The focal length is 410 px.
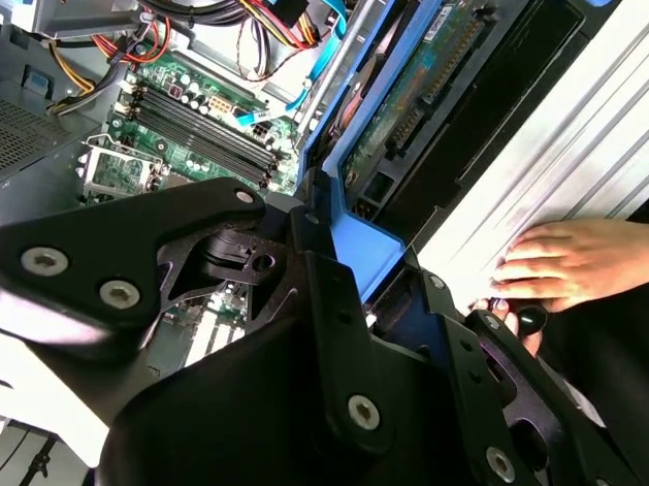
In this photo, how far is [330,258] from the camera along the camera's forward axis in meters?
0.105

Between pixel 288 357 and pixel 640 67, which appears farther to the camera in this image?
pixel 640 67

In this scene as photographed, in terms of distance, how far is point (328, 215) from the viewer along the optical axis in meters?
0.133

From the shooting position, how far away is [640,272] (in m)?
0.413

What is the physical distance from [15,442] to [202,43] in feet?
4.812

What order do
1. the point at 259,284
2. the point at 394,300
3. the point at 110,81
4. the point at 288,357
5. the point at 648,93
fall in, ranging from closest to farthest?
the point at 288,357 < the point at 259,284 < the point at 394,300 < the point at 110,81 < the point at 648,93

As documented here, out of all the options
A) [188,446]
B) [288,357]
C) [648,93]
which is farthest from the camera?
[648,93]

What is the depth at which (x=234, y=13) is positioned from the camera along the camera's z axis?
0.984 feet

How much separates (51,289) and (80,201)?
429mm

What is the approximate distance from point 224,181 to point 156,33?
11.19 inches

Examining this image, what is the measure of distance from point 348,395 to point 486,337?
0.065 metres

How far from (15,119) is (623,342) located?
65.6cm

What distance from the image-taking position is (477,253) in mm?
472

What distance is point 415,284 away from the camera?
129 mm

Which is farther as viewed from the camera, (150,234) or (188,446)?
(150,234)

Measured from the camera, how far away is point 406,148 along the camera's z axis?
0.135 metres

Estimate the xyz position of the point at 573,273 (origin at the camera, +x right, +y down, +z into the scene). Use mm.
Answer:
(257, 32, 421)

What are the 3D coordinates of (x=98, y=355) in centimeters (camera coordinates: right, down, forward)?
(-3.6, 1.8, 6.5)

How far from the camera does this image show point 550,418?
93 millimetres

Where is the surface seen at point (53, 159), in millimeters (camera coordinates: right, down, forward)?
(-216, -67, 320)

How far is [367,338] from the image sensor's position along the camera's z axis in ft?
0.266

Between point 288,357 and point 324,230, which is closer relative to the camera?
point 288,357

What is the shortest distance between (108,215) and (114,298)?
23mm
